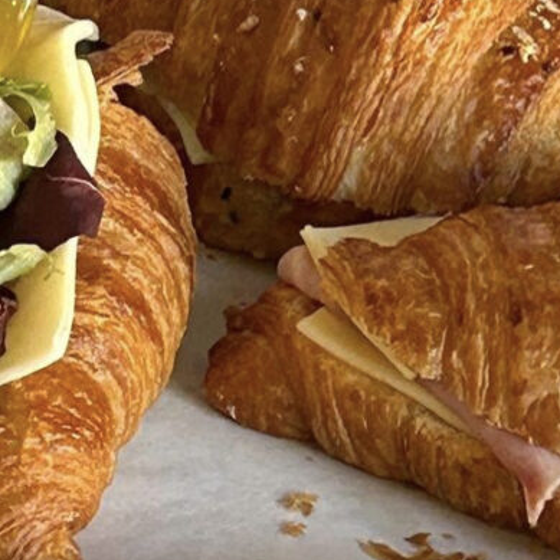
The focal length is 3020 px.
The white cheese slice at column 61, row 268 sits 60.7 centimetres from the camera.
